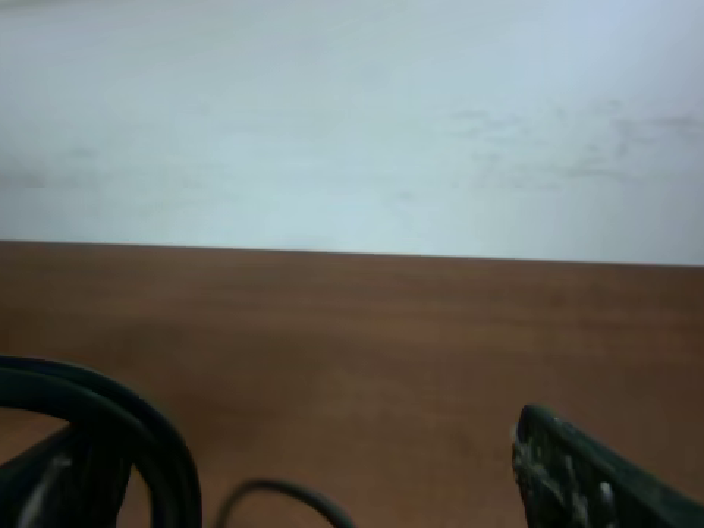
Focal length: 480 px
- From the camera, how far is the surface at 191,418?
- 51.0 cm
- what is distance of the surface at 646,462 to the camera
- 43.0 cm
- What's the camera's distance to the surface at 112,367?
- 57.5 cm
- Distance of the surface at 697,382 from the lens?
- 48.2 cm
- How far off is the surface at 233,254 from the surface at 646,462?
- 55.3 cm
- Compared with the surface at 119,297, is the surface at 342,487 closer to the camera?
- yes
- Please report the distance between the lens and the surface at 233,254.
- 71.3 cm
